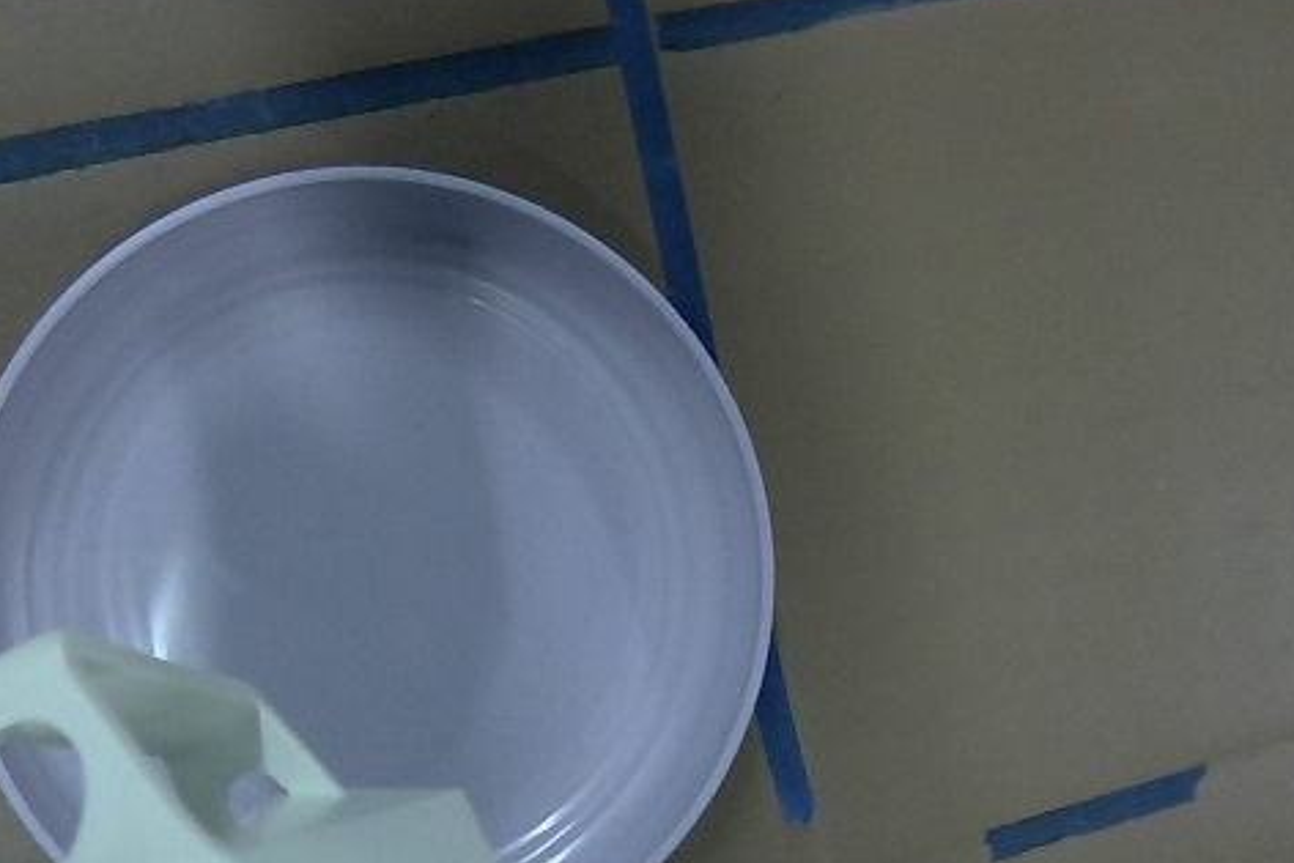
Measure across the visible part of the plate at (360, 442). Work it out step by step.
Actual span ≈ 19.4 cm
Edge pixels: (29, 339), (760, 671)
Span in pixels = √((760 − 29)² + (671 − 339)²) = 803 px
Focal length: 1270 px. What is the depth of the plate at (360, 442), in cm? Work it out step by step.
Distance from the camera = focal length × actual span ÷ span in pixels = 1270 × 19.4 ÷ 803 = 30.7 cm
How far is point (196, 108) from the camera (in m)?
0.310
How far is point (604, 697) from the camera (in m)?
0.340
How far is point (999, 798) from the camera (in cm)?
37.1
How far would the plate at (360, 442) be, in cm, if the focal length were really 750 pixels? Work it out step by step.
Distance from the camera = focal length × actual span ÷ span in pixels = 750 × 19.4 ÷ 803 = 18.1 cm
